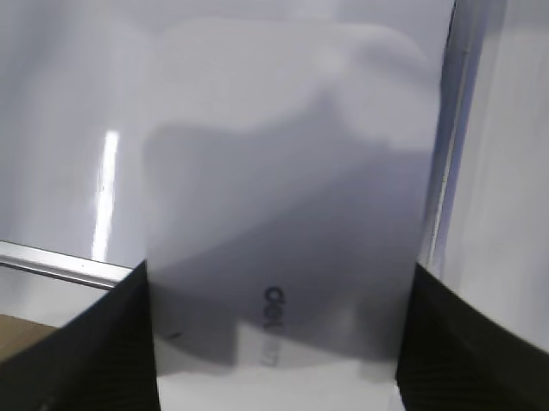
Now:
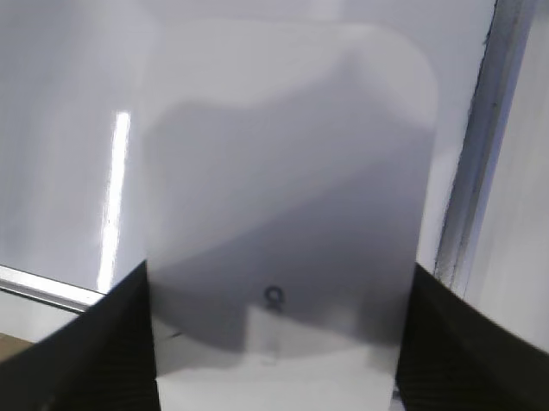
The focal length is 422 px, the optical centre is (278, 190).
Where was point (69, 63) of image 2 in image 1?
[61, 33]
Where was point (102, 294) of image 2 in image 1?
[97, 261]
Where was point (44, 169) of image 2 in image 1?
[37, 139]
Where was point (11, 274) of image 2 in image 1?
[4, 245]
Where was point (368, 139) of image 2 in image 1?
out of view
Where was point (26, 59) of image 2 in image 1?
[19, 31]
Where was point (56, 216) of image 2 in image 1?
[49, 186]
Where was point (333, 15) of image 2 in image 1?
out of view
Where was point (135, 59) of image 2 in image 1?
[126, 26]
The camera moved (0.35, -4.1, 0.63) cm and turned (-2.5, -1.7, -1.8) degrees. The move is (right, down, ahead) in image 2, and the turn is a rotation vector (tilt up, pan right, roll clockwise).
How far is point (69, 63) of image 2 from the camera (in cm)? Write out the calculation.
Same point in image 1: (61, 33)
Lens distortion: small
Corrected for the turn = (61, 33) rotated by (2.5, 1.7, 1.8) degrees = (78, 8)
Shift in y = 8 - 63 = -55 px
Pixels from centre = 8 - 190 = -182 px
Depth = (focal length × move down - pixels from centre × move ahead) / shift = (422 × (-4.1) - (-182) × 0.63) / (-55) = (-1730.2 - (-114.66)) / (-55) = -1615.54 / (-55) = 29.4 cm
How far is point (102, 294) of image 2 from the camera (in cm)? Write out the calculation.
Same point in image 1: (97, 261)
Lens distortion: small
Corrected for the turn = (97, 261) rotated by (2.5, 1.7, 1.8) degrees = (111, 236)
Shift in y = 236 - 294 = -58 px
Pixels from centre = 236 - 190 = 46 px
Depth = (focal length × move down - pixels from centre × move ahead) / shift = (422 × (-4.1) - 46 × 0.63) / (-58) = (-1730.2 - 28.98) / (-58) = -1759.18 / (-58) = 30.3 cm
